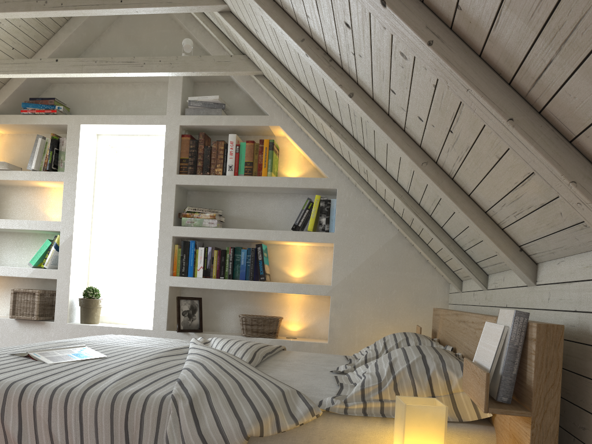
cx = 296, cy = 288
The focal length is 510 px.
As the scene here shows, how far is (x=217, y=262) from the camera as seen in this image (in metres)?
3.24

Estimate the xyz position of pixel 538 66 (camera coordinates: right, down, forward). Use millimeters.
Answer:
(315, -288, 661)

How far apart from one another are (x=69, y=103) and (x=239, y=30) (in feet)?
6.84

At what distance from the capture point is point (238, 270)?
323 centimetres

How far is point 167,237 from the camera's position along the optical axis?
326cm

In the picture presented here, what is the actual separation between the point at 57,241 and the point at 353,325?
2.05 metres

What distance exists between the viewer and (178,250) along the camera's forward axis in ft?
10.8

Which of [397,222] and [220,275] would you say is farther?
[220,275]

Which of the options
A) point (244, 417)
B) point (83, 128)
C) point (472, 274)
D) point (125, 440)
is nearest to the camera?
point (244, 417)

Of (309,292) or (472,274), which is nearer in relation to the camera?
(472,274)

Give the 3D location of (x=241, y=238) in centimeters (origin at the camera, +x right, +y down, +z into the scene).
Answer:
(-34, -31, 318)

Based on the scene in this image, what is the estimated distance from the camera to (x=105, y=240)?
3642 mm

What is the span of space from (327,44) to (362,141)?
0.62 m

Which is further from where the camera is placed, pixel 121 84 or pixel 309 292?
pixel 121 84

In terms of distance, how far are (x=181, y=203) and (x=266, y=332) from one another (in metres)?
1.04

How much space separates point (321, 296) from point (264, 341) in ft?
1.57

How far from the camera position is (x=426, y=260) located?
118 inches

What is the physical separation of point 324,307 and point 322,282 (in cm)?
16

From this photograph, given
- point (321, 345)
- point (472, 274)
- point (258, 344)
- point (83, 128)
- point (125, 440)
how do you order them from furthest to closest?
point (83, 128) > point (321, 345) > point (258, 344) > point (472, 274) > point (125, 440)

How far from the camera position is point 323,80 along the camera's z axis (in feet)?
5.54

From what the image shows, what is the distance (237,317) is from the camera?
3.38 m

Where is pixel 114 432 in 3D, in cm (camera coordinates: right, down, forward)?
(-46, 36, 128)

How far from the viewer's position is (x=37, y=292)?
3356 millimetres
